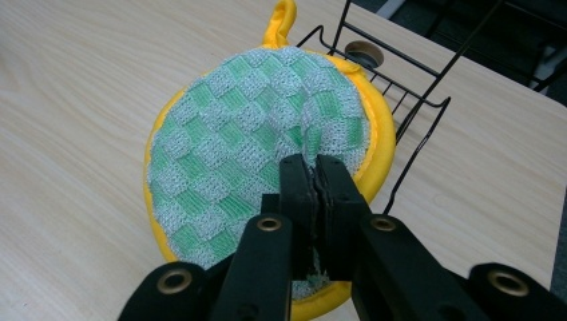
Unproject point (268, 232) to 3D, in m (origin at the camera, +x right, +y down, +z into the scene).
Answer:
(-0.003, 0.017, 0.069)

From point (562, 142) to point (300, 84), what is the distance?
366 mm

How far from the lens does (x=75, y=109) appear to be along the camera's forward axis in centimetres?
28.3

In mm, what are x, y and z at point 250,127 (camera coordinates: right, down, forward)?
(-13, -14, 122)

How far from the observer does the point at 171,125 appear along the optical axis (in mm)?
136

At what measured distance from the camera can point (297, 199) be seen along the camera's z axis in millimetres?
78

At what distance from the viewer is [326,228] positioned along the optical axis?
0.078 m

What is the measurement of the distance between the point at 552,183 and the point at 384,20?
0.276 m

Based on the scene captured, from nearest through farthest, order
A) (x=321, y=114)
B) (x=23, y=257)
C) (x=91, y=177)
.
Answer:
(x=321, y=114) < (x=23, y=257) < (x=91, y=177)

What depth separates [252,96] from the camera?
12.8cm

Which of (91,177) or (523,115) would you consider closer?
(91,177)

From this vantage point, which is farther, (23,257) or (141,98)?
(141,98)

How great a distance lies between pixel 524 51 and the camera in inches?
51.56

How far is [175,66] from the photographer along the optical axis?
32.2 cm

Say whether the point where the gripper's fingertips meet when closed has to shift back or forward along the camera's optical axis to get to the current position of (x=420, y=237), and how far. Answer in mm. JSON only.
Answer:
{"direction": "forward", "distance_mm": 142}

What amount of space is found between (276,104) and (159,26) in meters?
0.305

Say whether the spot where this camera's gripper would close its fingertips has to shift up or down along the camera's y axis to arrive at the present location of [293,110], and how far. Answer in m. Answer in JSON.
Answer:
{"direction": "up", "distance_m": 0.029}

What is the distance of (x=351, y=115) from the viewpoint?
11.5cm

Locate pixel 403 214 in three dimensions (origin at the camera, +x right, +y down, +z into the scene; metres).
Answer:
(0.110, 0.048, 0.262)

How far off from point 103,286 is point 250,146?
0.589ft

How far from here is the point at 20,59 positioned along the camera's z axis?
1.005ft

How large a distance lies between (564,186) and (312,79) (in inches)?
13.02

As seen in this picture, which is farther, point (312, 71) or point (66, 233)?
point (66, 233)

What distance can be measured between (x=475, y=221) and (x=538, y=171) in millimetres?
105

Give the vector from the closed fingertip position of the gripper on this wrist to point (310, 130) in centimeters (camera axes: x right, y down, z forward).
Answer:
(0.2, -2.0, 0.2)

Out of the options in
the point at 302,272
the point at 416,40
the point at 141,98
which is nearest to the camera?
the point at 302,272

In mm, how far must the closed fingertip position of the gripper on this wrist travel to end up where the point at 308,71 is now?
50
